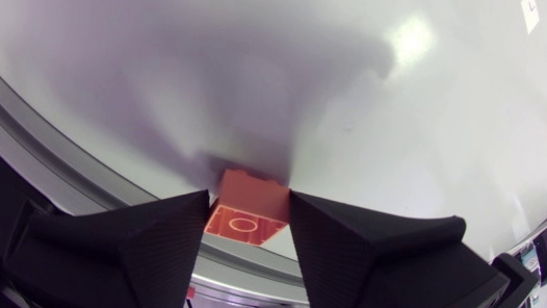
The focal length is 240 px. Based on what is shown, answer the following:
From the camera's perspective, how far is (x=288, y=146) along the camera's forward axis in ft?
0.318

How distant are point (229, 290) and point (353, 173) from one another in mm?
118

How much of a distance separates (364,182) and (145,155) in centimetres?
11.1

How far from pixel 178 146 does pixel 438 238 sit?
103 millimetres

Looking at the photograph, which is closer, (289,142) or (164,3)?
(164,3)

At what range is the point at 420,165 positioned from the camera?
0.105 metres

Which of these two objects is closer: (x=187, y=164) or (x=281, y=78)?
(x=281, y=78)

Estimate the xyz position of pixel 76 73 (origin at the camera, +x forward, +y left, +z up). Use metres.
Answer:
(0.071, 0.084, 0.033)

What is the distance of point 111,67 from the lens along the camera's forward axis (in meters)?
0.071

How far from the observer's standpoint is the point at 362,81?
7.4 centimetres

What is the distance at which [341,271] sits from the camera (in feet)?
0.218

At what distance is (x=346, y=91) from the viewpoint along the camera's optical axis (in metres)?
0.078

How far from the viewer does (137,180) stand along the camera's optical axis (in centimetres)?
12.2

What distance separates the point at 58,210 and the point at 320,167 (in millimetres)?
138

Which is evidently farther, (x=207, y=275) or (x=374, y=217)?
(x=207, y=275)

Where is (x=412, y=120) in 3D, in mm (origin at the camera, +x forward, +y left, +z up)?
(85, -58, 13)

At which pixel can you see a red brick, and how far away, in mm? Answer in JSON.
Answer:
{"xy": [244, 211], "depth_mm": 114}

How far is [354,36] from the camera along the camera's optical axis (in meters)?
0.063
